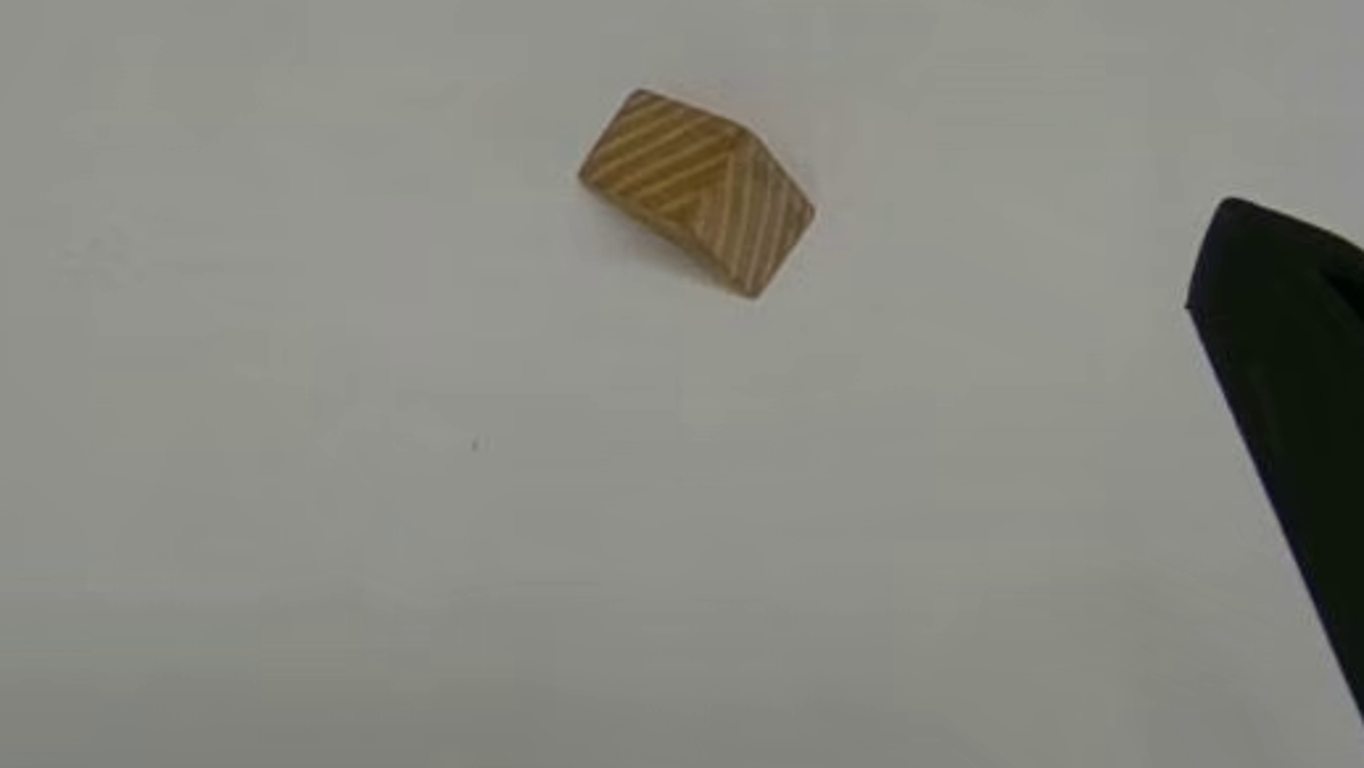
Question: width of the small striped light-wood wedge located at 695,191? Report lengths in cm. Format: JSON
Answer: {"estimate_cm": 2.9}

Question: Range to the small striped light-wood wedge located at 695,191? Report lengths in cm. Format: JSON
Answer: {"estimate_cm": 36.5}

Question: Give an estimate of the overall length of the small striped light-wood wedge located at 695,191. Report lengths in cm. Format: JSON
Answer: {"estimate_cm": 4.8}

